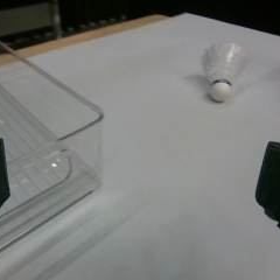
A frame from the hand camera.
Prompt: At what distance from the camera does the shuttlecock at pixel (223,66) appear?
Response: 0.359 m

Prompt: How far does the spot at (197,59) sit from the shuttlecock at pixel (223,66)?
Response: 0.107 m

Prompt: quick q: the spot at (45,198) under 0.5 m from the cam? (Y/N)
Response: Y

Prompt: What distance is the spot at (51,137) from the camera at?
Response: 0.272 m

